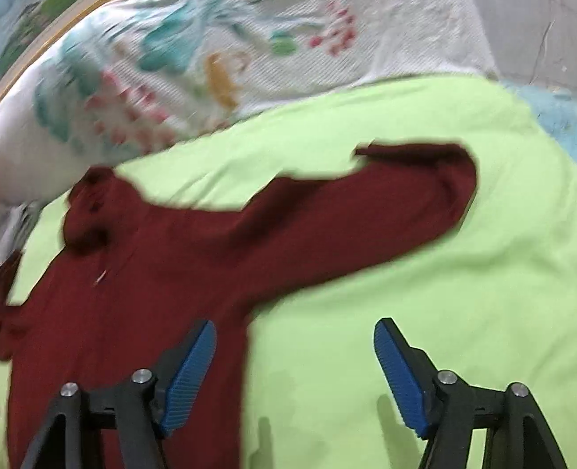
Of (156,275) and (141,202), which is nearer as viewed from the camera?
(156,275)

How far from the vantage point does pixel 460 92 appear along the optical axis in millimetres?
408

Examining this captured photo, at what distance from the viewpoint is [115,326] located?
0.254 meters

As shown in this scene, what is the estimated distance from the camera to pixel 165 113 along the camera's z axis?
0.481 m

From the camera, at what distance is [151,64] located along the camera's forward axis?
41.9cm

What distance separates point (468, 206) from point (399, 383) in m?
0.224

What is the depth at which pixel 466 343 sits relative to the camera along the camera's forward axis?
0.487 feet

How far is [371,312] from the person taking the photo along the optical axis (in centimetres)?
18.9

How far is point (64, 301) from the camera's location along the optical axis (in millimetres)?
300

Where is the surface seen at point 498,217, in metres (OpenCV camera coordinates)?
(0.208, -0.019, 0.210)

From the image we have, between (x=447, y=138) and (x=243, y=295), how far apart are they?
36.5 centimetres

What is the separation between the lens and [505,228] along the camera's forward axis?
0.648ft

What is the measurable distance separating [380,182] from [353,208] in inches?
2.08

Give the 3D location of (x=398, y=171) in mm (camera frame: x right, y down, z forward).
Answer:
(130, -75, 295)

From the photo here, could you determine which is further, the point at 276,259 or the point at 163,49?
the point at 163,49

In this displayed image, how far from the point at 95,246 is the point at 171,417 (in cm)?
41.9

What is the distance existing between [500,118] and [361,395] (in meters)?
0.514

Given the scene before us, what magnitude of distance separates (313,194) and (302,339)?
167 mm

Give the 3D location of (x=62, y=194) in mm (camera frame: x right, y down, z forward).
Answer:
(-613, -117, 536)

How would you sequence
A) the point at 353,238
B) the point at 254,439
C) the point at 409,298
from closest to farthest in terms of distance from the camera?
the point at 254,439
the point at 409,298
the point at 353,238

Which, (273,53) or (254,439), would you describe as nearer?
(254,439)

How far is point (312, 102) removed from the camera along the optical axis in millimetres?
481

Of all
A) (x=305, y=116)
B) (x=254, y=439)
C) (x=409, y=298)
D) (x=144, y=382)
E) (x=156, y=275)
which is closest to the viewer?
(x=144, y=382)
